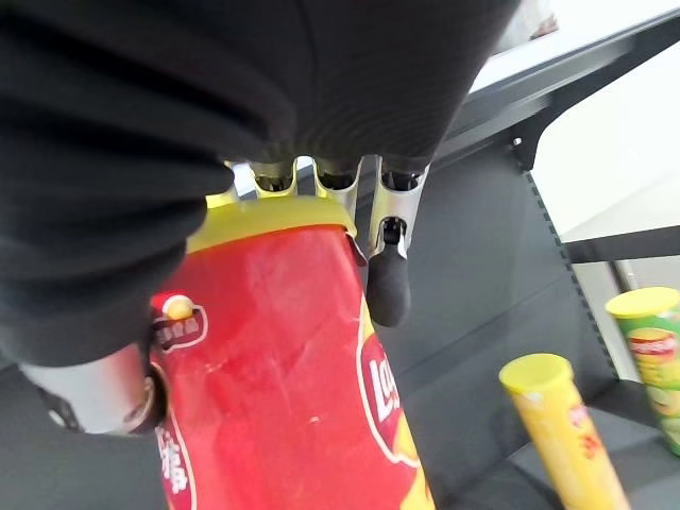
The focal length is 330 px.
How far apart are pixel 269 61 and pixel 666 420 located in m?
0.592

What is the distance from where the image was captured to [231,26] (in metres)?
0.043

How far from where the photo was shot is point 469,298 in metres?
0.514

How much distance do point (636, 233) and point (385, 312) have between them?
23.01 inches

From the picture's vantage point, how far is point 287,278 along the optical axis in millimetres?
88

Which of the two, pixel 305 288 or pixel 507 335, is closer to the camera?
pixel 305 288

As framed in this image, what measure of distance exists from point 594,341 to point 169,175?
69.2cm

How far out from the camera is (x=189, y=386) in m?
0.085

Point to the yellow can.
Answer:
(566, 431)

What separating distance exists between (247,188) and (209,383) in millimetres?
139

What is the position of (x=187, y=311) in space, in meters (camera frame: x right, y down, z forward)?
(-0.034, 0.010, 0.084)

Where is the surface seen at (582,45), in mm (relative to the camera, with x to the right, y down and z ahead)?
(167, -146, 214)

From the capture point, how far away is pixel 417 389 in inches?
20.09

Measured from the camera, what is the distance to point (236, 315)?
0.085 metres

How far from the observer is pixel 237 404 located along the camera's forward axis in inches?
3.34

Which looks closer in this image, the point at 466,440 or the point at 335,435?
the point at 335,435

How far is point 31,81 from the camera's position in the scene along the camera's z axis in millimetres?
37

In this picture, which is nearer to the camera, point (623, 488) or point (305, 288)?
point (305, 288)
